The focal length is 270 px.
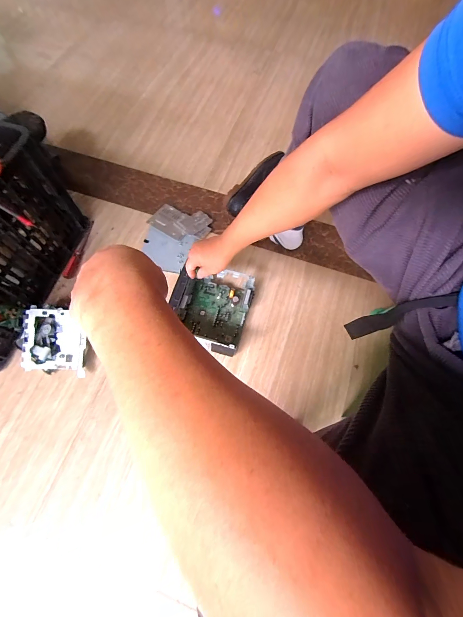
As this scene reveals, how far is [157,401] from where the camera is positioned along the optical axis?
0.138 metres

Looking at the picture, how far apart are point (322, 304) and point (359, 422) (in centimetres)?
50.1

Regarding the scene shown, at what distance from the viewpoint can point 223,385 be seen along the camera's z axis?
0.472 ft

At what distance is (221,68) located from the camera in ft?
3.722

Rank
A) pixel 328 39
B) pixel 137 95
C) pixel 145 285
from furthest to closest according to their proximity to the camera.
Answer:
pixel 328 39, pixel 137 95, pixel 145 285

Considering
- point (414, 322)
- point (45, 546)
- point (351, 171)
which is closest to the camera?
point (351, 171)

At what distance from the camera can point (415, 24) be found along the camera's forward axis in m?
1.362

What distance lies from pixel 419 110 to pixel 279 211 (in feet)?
0.621

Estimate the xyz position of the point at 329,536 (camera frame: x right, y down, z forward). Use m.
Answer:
(0.037, 0.086, 0.102)

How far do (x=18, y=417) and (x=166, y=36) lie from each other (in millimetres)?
1604

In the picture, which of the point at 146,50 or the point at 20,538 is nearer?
the point at 20,538

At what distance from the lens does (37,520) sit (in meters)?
0.573

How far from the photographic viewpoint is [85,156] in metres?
0.920

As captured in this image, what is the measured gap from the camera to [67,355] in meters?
0.643

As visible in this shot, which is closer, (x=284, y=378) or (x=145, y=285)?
(x=145, y=285)

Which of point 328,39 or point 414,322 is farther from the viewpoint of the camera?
point 328,39

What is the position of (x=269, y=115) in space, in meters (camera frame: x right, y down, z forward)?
(0.140, -0.716, 1.006)

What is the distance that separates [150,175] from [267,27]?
3.350 feet

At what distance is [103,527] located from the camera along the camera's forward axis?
0.552 meters

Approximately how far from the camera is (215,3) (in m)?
1.385

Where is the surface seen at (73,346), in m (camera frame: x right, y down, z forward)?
(-0.377, 0.092, 0.649)

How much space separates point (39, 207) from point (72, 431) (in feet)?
1.745

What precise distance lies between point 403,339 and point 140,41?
5.202 ft
